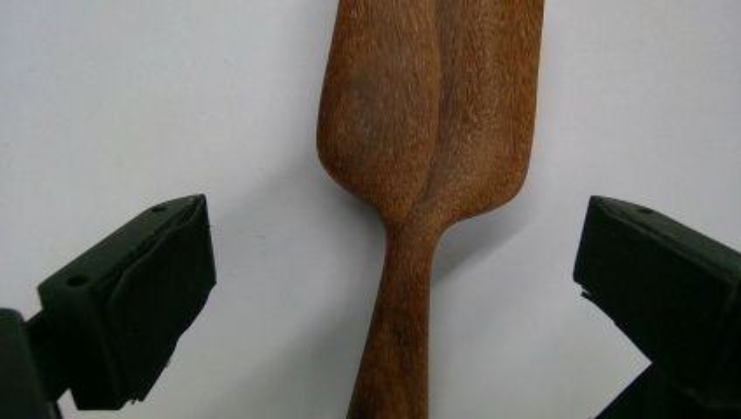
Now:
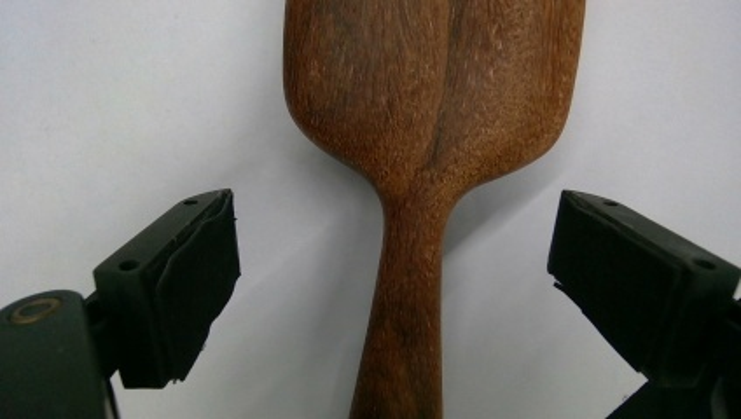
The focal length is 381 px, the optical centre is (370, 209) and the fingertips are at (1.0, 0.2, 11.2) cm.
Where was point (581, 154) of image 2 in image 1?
[543, 209]
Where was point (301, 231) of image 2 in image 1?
[317, 256]
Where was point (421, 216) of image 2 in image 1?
[415, 238]
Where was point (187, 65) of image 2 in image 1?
[237, 123]
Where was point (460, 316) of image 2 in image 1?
[447, 339]
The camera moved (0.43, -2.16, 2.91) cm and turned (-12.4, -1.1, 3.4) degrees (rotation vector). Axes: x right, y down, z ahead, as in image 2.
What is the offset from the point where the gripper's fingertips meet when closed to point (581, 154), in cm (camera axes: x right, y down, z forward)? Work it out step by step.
Same point in image 1: (543, 209)
Lens distortion: small
Without the rotation = (543, 209) rotated by (12.4, 1.1, -3.4) degrees = (554, 114)
Parallax in y = 114 − 154 = -40 px
Pixels from centre = 114 − 209 = -95 px
Depth = (focal length × move down − pixels from centre × move ahead) / parallax = (381 × (-2.16) − (-95) × 2.91) / (-40) = (-822.96 − (-276.45)) / (-40) = -546.51 / (-40) = 13.7 cm
Right of the camera = (x − centre x) × depth / focal length = (581 − 370) × 13.7 / 381 = 7.6 cm
Down from the camera = (y − centre y) × depth / focal length = (154 − 209) × 13.7 / 381 = -2.0 cm
Offset = (right, down, depth) − fingertips = (7.6, -2.0, 13.7) − (1.0, 0.2, 11.2) = (6.6, -2.2, 2.5) cm
Between the fingers? no
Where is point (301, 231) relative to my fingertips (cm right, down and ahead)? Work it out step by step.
Same point in image 1: (317, 256)
Lens distortion: small
Without the rotation = (317, 256) rotated by (12.4, 1.1, -3.4) degrees = (325, 176)
Parallax in y = 176 − 231 = -55 px
Pixels from centre = 176 − 209 = -33 px
Depth = (focal length × move down − pixels from centre × move ahead) / parallax = (381 × (-2.16) − (-33) × 2.91) / (-55) = (-822.96 − (-96.03)) / (-55) = -726.93 / (-55) = 13.2 cm
Right of the camera = (x − centre x) × depth / focal length = (301 − 370) × 13.2 / 381 = -2.4 cm
Down from the camera = (y − centre y) × depth / focal length = (231 − 209) × 13.2 / 381 = 0.8 cm
Offset = (right, down, depth) − fingertips = (-2.4, 0.8, 13.2) − (1.0, 0.2, 11.2) = (-3.4, 0.6, 2.0) cm
Between the fingers? no
